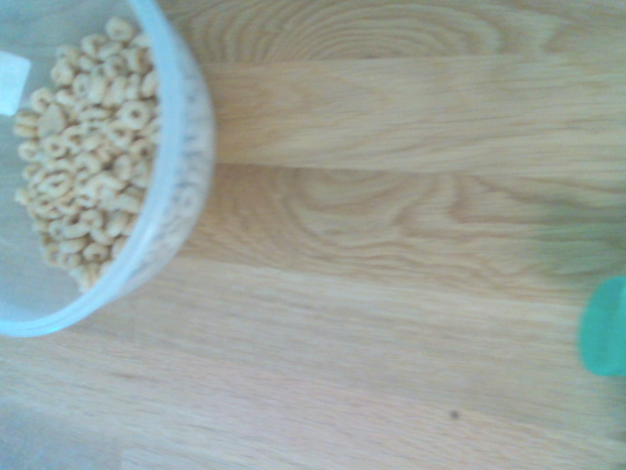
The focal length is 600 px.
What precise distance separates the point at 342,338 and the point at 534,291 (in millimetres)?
87

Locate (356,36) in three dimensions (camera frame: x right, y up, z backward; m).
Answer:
(0.020, 0.091, -0.277)

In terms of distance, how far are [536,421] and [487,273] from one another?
0.06m

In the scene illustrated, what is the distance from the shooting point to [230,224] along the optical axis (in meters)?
0.30

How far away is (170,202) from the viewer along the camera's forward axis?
230 millimetres

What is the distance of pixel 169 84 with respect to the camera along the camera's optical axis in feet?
0.76

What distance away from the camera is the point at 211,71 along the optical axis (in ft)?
1.01

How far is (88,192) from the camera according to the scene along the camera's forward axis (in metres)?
0.29

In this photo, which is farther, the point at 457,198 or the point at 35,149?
the point at 35,149

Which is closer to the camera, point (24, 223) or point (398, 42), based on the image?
point (398, 42)

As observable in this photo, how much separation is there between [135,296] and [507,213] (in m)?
0.20

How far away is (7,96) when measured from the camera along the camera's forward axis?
344 mm

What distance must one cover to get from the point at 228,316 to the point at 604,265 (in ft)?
0.57

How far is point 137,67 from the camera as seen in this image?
28.1 cm

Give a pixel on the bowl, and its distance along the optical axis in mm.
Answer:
[86,167], 292 mm

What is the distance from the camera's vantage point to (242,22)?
30.2cm

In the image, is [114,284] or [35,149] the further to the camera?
[35,149]

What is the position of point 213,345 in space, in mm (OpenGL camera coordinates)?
(-51, -57, -309)
